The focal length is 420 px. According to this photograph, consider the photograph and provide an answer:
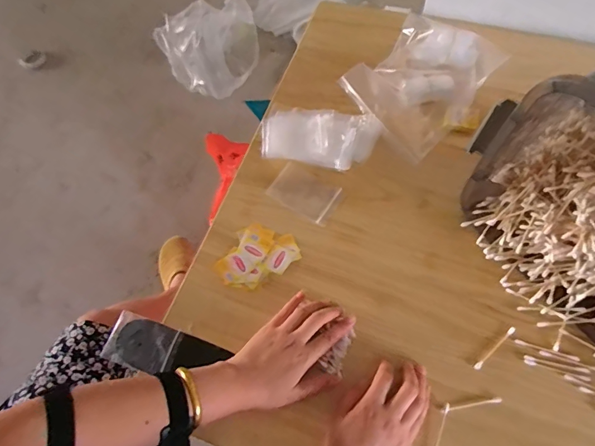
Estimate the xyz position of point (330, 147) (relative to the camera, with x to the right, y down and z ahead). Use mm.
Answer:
(50, -114, 637)

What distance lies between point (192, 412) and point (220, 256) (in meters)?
0.23

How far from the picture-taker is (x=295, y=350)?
19.80 inches

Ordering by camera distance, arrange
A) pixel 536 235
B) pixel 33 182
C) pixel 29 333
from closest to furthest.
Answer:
1. pixel 536 235
2. pixel 29 333
3. pixel 33 182

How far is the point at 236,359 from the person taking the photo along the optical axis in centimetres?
49.8

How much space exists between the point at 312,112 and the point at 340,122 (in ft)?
0.19

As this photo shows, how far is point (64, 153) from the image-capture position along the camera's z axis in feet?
3.85

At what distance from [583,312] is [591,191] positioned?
148mm

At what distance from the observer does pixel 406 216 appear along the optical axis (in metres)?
0.61

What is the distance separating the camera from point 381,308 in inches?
22.38

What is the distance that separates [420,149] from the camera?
65.0 cm

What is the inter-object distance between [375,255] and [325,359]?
165mm

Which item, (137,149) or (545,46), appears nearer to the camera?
(545,46)

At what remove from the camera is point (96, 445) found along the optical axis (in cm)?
36.0

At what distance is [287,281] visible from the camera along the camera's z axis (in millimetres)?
585

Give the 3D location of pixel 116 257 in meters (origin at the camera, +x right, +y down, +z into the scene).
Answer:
(-0.506, 0.096, 1.159)

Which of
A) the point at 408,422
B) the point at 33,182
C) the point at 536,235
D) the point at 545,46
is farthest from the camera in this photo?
the point at 33,182

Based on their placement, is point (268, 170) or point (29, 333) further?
point (29, 333)

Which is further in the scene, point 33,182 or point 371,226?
point 33,182

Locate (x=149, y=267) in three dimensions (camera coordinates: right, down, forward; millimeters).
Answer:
(-408, 122, 1143)

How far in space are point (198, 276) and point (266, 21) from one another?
50.10 inches

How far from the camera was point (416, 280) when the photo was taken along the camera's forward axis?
580 millimetres

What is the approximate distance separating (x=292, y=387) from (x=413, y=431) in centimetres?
14.4
